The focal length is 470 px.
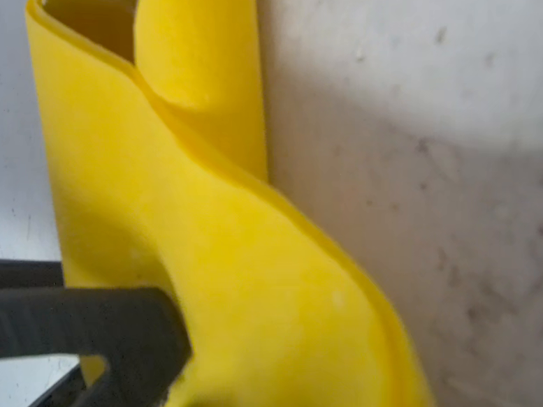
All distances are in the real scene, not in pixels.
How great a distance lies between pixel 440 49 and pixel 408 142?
1.3cm

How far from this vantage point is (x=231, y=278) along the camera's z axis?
0.077m

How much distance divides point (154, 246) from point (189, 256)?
12mm

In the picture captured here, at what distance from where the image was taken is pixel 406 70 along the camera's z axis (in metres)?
0.067

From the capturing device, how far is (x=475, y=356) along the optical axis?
70 mm

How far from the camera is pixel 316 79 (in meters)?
0.078

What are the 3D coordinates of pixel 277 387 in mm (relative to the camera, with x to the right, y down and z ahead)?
(1, 27, 76)

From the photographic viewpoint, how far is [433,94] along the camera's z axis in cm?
6.6

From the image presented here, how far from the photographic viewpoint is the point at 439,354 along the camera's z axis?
0.241 ft

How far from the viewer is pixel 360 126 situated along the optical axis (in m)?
0.074

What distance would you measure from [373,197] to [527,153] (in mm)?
22

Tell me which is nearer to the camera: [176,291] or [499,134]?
[499,134]

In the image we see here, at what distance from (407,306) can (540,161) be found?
1.09 inches

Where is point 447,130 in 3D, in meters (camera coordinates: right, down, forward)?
(0.023, -0.009, 0.066)

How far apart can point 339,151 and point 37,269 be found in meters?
0.079

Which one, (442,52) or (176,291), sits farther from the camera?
(176,291)

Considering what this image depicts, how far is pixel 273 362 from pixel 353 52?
0.047 metres

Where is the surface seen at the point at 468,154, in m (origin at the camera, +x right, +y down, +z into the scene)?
(0.025, -0.006, 0.064)

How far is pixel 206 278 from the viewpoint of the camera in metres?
0.081

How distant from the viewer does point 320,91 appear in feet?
0.256

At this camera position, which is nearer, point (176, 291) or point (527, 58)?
point (527, 58)
